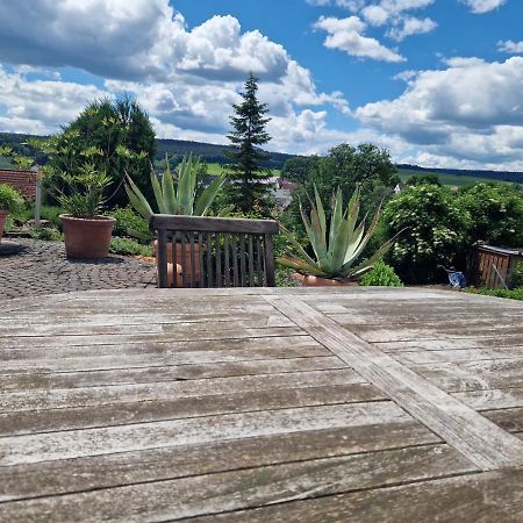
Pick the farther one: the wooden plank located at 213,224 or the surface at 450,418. the wooden plank located at 213,224
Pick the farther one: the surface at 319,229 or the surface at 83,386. the surface at 319,229
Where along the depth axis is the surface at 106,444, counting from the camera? ~295 cm
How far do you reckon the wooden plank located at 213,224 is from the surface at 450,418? ~174 cm
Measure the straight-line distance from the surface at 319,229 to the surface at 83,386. ~345 cm
